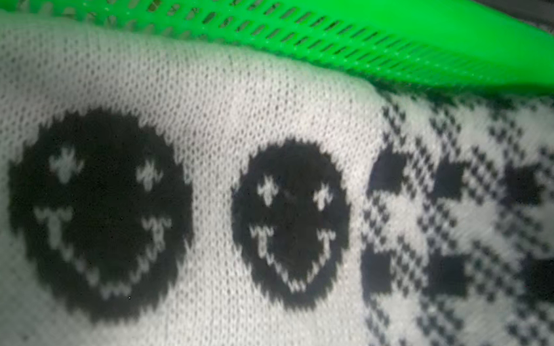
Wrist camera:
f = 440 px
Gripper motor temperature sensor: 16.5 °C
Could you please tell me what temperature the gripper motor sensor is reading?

The gripper motor temperature sensor is reading 16.5 °C.

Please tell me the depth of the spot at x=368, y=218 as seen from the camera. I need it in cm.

21.3cm

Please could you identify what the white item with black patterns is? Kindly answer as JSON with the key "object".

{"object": "knitted fabric"}

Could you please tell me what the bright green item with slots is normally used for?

Holding or carrying things

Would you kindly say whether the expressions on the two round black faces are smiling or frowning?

Both of the faces are smiling.

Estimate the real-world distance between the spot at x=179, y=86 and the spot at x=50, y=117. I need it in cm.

4.7cm

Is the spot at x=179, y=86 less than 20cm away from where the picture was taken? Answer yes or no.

Yes

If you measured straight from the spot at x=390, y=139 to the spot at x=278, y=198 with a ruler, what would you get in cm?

6.4cm

